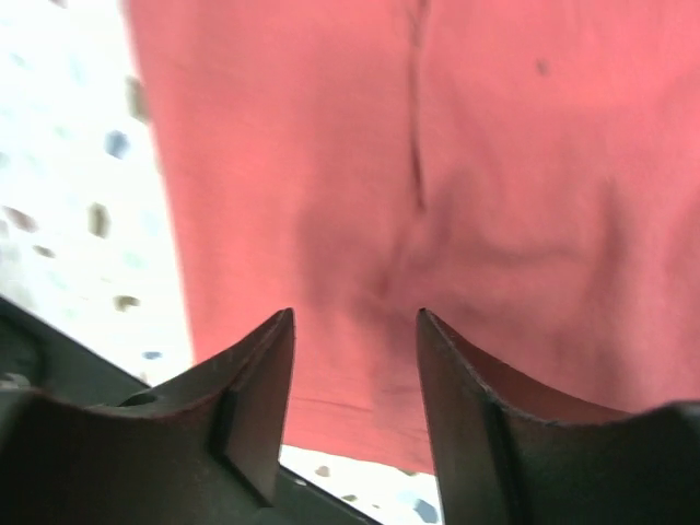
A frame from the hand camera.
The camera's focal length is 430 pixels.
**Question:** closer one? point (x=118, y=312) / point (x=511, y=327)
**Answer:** point (x=511, y=327)

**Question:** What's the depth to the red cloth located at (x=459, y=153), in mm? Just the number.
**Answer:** 157

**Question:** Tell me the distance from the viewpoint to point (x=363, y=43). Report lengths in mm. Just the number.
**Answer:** 156

